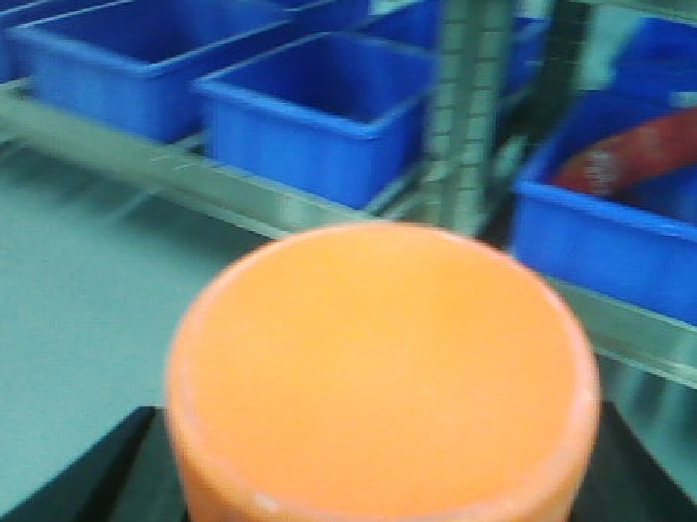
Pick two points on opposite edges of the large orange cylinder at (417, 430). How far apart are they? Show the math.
Real size ~ 4.8 cm
Endpoints: (169, 430), (596, 430)
Size in the image = 596 - 169 = 427 px
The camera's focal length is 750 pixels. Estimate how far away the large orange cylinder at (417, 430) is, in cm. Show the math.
Depth = focal length * real size / size in the image = 750 * 4.8 / 427 = 8.4 cm
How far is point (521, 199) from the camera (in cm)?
118.8
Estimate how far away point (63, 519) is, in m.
0.084
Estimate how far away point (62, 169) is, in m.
2.016
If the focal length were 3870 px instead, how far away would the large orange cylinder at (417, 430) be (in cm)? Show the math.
Depth = focal length * real size / size in the image = 3870 * 4.8 / 427 = 43.5 cm
